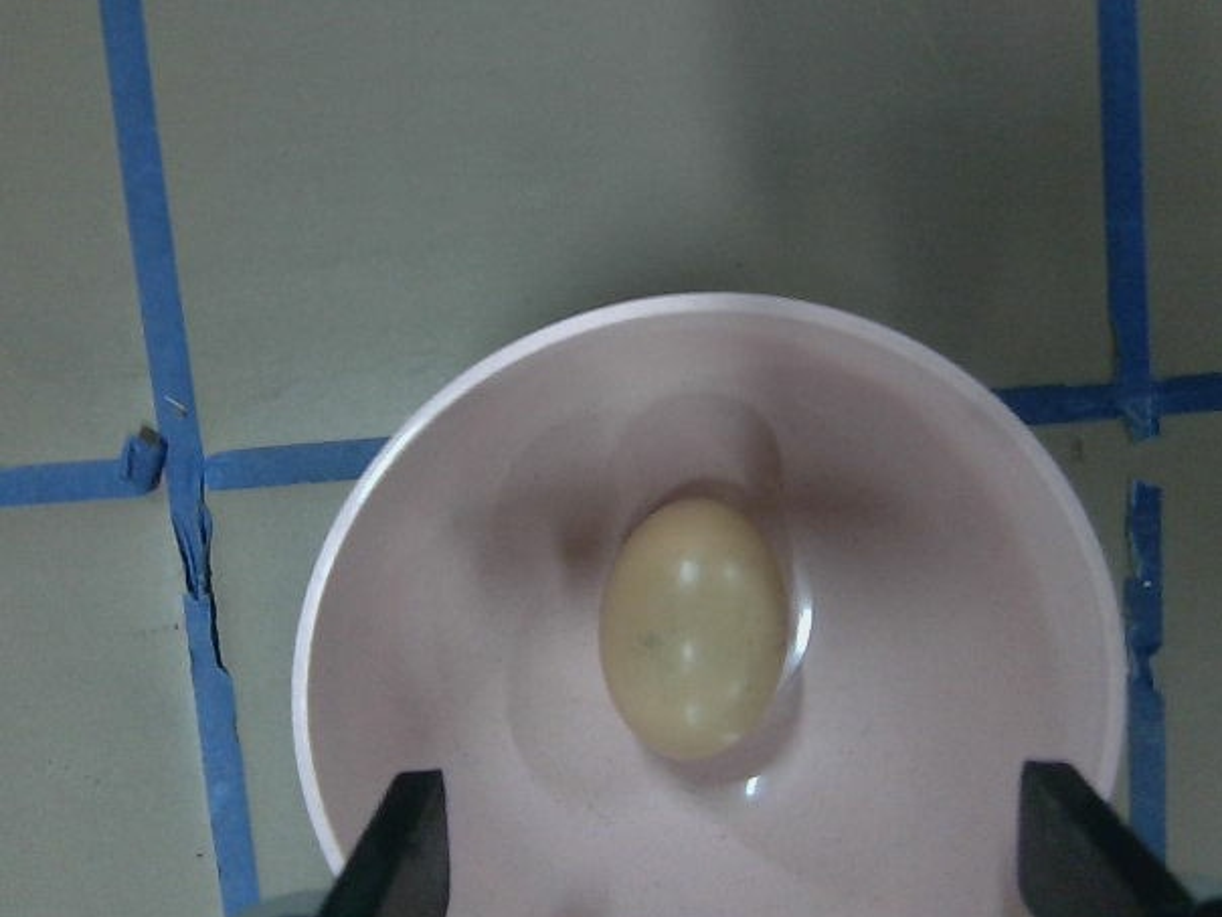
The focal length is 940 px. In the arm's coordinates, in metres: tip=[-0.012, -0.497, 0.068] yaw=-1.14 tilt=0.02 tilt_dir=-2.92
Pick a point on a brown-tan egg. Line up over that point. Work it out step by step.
Brown-tan egg: pixel (692, 624)
Spot straight below the gripper: (712, 702)
Offset right in the picture ≈ -0.004 m
Offset up in the picture ≈ 0.016 m
Picture right, in the arm's axes = (cos(yaw), sin(yaw)) = (cos(-1.14), sin(-1.14)) = (0.418, -0.909)
Picture up, in the arm's axes = (-sin(yaw), cos(yaw)) = (0.909, 0.418)
Move = offset right * picture right + offset up * picture up = -0.004 * (0.418, -0.909) + 0.016 * (0.909, 0.418) = (0.013, 0.010) m
Target = tip + move = (-0.012, -0.497) + (0.013, 0.010) = (0.001, -0.487) m
Length of the move = sqrt(0.013^2 + 0.010^2) = 0.016 m
Already lined up (within 0.02 m)? 0.016 < 0.02, so yes
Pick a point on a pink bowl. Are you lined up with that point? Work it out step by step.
Pink bowl: pixel (953, 571)
Spot straight below the gripper: (712, 702)
Offset right in the picture ≈ 0.054 m
Offset up in the picture ≈ 0.025 m
Picture right, in the arm's axes = (cos(yaw), sin(yaw)) = (cos(-1.14), sin(-1.14)) = (0.418, -0.909)
Picture up, in the arm's axes = (-sin(yaw), cos(yaw)) = (0.909, 0.418)
Move = offset right * picture right + offset up * picture up = 0.054 * (0.418, -0.909) + 0.025 * (0.909, 0.418) = (0.045, -0.039) m
Target = tip + move = (-0.012, -0.497) + (0.045, -0.039) = (0.033, -0.536) m
Length of the move = sqrt(0.045^2 + (-0.039)^2) = 0.060 m
Lined up (within 0.02 m)? 0.060 >= 0.02, so no
